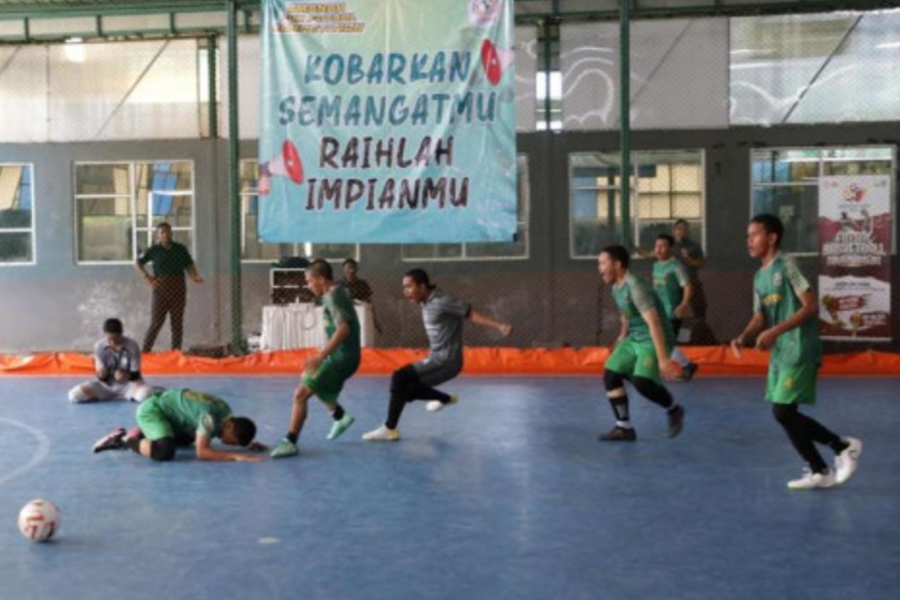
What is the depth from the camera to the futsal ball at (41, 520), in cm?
598.8
